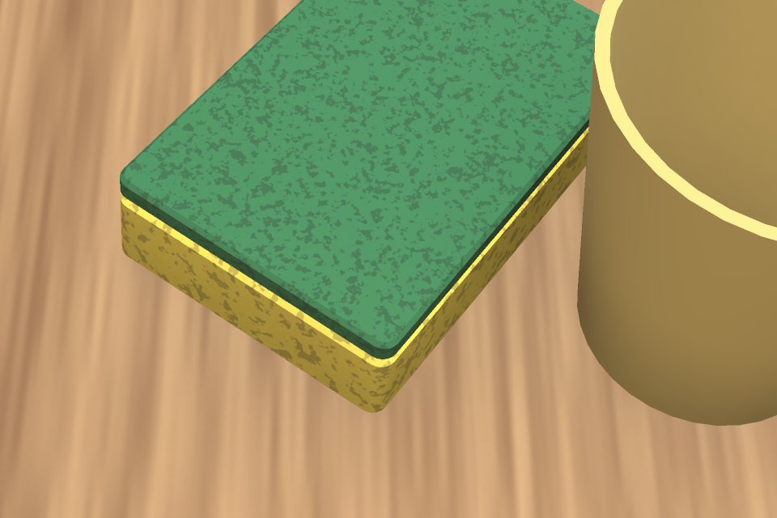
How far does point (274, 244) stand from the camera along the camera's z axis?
14.57 inches

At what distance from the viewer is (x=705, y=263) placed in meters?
0.33

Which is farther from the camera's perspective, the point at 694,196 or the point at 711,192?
the point at 711,192

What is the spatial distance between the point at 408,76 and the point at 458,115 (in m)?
0.01

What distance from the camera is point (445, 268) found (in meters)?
0.37

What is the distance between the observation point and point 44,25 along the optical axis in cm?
43.7

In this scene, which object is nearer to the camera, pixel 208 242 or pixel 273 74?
pixel 208 242

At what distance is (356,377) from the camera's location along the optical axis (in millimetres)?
372

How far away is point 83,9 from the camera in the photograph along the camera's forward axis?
44.1cm

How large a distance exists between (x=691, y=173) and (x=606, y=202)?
67 millimetres

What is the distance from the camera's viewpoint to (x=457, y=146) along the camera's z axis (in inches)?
15.39

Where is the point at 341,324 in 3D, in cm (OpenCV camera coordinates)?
(-1.0, 1.3, 36.1)

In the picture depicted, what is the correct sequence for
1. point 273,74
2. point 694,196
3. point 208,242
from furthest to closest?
point 273,74
point 208,242
point 694,196

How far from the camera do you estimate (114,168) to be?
1.356ft

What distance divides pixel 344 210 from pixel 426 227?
0.02 meters

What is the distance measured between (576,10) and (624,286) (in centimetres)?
8.7

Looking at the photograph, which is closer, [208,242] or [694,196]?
[694,196]

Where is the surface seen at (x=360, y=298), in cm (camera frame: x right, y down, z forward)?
(-0.6, 0.8, 36.4)

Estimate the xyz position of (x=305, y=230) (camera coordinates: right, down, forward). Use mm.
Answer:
(-18, -6, 373)

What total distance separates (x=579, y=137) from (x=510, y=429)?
71mm

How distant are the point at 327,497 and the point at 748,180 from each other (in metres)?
0.12

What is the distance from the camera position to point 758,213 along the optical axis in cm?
41.4

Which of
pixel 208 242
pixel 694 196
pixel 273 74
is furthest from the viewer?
pixel 273 74
